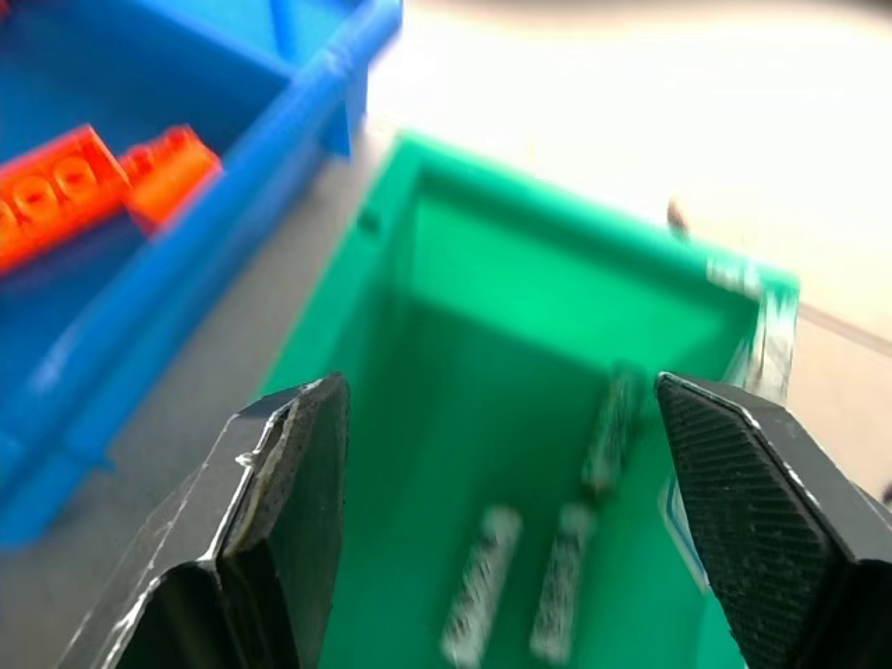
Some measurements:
What's the overall length of the silver battery at pixel (608, 445)? Tell me briefly.
Somewhere around 2.0 inches.
Ignore everything else; how wide is the silver battery at pixel (608, 445)? Tell me briefly.
About 0.5 inches across.
